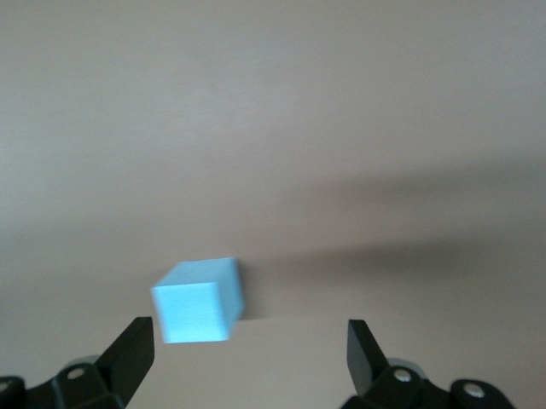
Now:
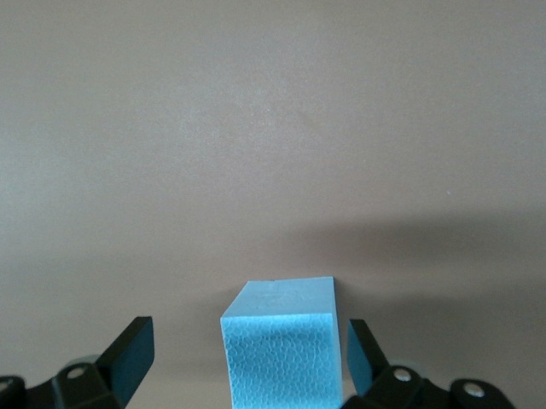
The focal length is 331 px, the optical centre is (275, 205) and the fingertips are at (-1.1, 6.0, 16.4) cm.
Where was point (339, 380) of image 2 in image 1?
[231, 321]
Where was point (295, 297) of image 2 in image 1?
[202, 272]
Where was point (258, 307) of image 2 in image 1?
[177, 279]
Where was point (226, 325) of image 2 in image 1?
[155, 292]
